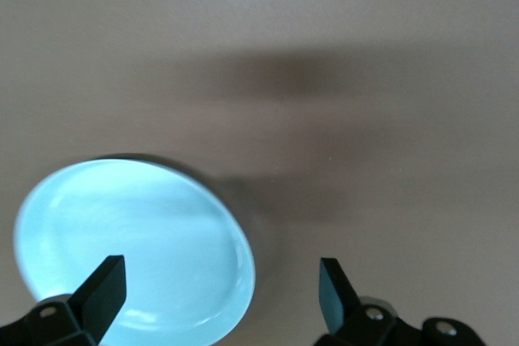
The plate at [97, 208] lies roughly 14 centimeters from the fingertips.
